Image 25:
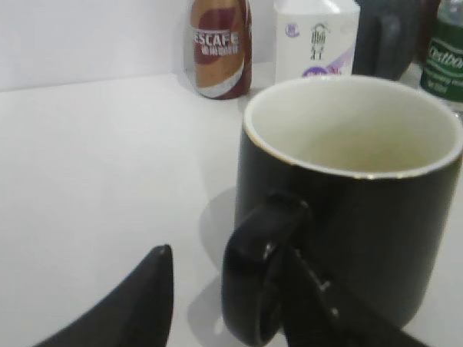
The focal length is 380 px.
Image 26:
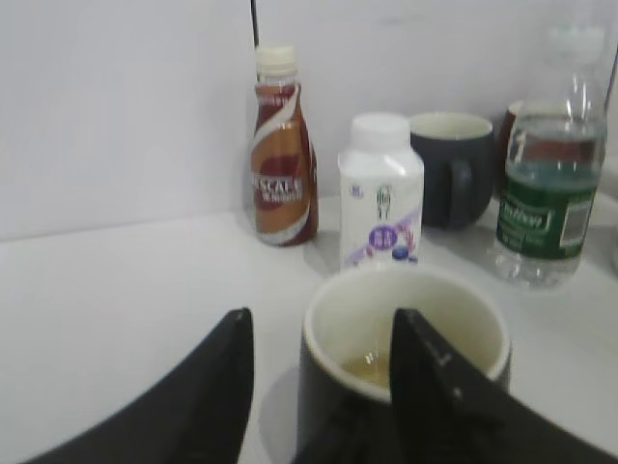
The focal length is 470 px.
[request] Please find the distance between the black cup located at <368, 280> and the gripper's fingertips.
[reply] 9.8 cm
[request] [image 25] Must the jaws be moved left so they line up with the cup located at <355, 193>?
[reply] no
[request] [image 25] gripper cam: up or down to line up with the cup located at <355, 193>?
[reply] up
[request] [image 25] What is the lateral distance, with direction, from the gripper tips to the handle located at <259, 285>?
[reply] 1.0 cm right
